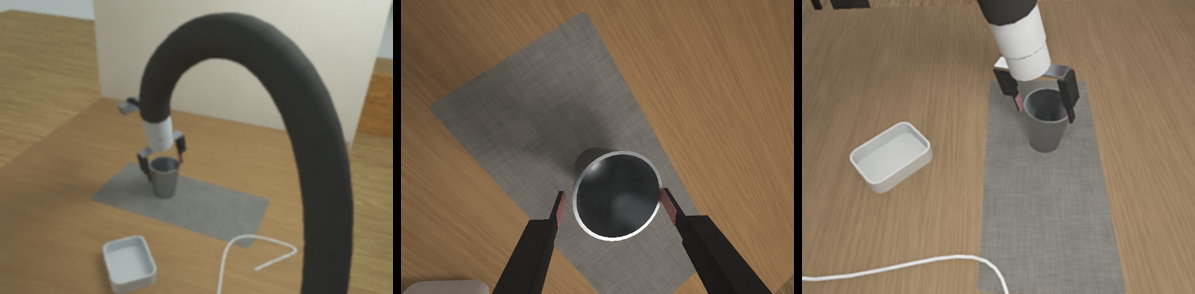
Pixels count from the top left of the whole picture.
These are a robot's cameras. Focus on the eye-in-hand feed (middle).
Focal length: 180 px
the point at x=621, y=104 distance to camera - 0.235 m.
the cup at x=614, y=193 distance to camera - 0.217 m.
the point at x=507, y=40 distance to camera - 0.194 m.
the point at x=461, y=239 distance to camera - 0.214 m.
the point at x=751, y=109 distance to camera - 0.288 m.
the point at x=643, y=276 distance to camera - 0.288 m.
